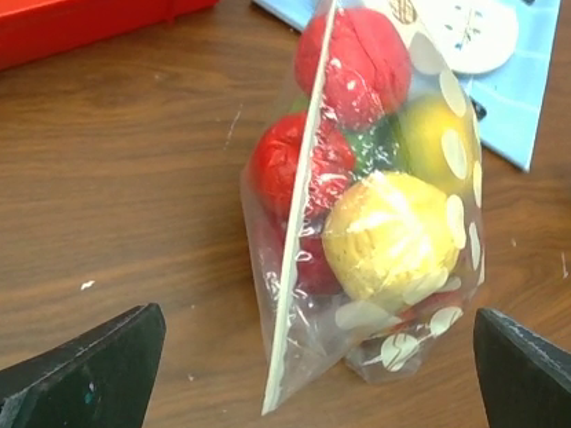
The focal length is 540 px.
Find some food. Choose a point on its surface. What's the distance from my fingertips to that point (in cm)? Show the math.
Where the fingertips would meet: at (316, 321), depth ≈ 14.8 cm
Food: at (394, 241), depth ≈ 26.9 cm
Ahead = object depth − fingertip depth = 26.9 − 14.8 = 12.1 cm
Right of the fingertips ≈ 3.2 cm
Down from the fingertips ≈ -2.0 cm
Distance = √(ahead² + right² + down²) = √(12.1² + 3.2² + (-2.0)²) = 12.7 cm
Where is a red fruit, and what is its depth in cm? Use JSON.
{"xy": [369, 59], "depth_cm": 28.8}
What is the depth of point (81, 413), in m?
0.102
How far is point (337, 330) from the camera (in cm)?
28.4
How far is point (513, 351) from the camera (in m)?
0.115
